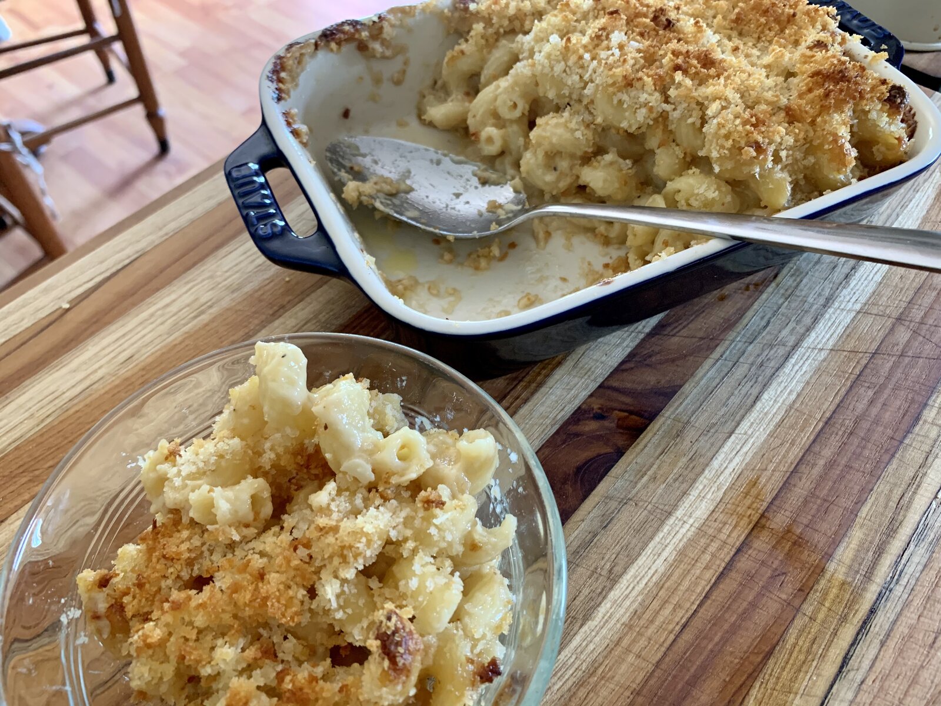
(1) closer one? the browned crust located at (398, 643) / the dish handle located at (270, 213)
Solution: the browned crust
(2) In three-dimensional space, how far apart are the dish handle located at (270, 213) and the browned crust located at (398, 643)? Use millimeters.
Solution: roughly 233 millimeters
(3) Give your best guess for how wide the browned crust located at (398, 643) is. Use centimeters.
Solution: roughly 1.4 centimeters
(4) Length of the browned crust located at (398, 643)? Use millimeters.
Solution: roughly 23 millimeters
